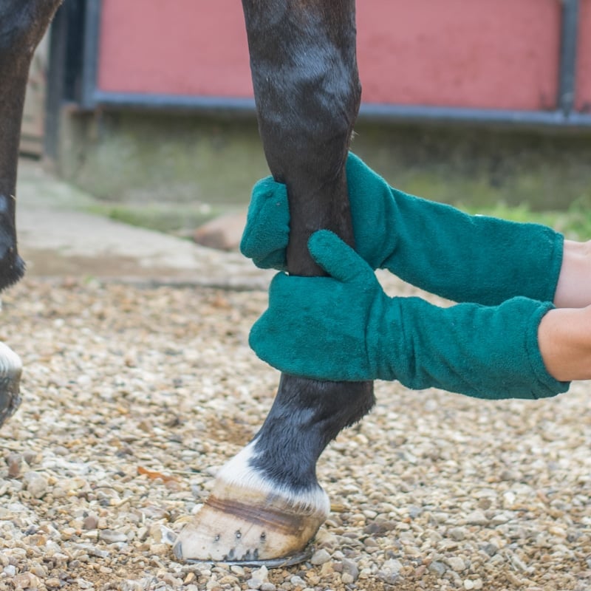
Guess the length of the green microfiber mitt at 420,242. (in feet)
1.0 ft
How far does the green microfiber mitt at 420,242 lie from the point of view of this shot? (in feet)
4.4 ft
